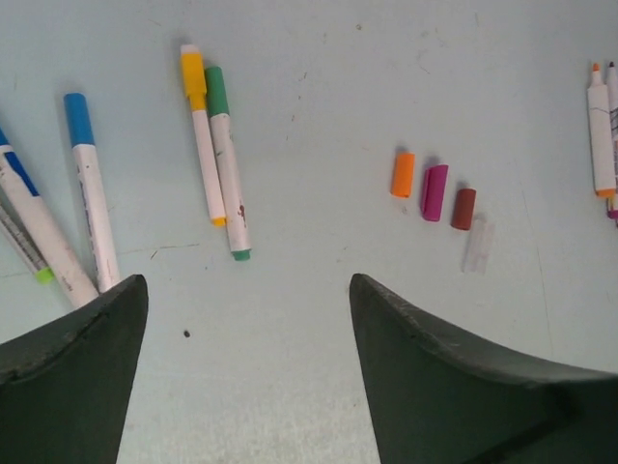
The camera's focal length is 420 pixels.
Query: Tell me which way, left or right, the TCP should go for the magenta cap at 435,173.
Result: The magenta cap at 435,173? right.
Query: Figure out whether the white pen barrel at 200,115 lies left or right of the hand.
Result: Easy: left.
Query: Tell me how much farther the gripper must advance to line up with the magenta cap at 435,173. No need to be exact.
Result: Looks like 0.14m.
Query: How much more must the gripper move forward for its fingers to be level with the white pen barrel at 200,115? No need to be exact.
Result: 0.14m.
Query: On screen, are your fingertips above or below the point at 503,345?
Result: In the picture, the fingertips are above the point at 503,345.
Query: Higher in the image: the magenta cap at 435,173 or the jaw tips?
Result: The magenta cap at 435,173 is higher in the image.
